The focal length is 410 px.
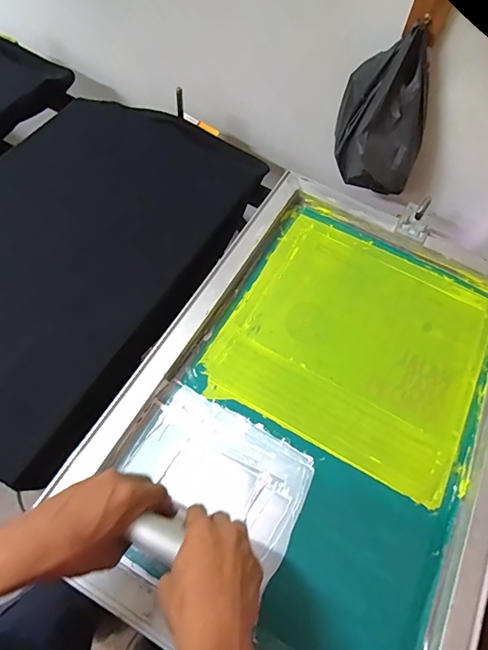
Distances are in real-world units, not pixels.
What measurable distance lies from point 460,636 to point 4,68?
129.2 cm

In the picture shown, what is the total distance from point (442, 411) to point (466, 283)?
0.241 meters

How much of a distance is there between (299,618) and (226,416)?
231 millimetres

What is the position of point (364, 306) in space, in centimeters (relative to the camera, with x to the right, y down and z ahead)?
(18.3, -2.9, 62.5)

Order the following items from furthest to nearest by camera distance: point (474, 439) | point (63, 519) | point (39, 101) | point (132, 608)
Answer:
point (39, 101) > point (474, 439) > point (132, 608) > point (63, 519)

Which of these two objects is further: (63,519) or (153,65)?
(153,65)

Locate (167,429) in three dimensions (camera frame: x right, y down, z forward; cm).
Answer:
(-9.6, 13.1, 51.7)

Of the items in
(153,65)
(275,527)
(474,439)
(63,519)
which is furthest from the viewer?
(153,65)

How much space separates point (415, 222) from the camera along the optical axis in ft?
2.296

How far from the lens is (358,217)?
0.702 metres

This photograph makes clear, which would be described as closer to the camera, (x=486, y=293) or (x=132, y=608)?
(x=132, y=608)

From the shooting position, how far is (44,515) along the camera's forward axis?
32.1cm

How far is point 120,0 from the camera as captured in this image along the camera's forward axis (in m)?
1.294

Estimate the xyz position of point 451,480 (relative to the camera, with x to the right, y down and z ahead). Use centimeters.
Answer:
(26.1, 19.5, 51.7)

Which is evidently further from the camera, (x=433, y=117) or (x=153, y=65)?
(x=153, y=65)

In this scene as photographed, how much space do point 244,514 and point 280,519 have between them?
42mm

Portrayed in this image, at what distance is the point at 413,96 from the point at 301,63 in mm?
403

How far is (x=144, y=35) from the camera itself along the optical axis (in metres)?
1.394

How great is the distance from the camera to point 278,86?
0.957 metres

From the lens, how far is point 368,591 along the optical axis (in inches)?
17.93

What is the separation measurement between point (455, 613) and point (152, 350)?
0.447 meters

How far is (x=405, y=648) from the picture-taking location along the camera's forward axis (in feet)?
1.412

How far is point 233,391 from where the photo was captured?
54.9 cm
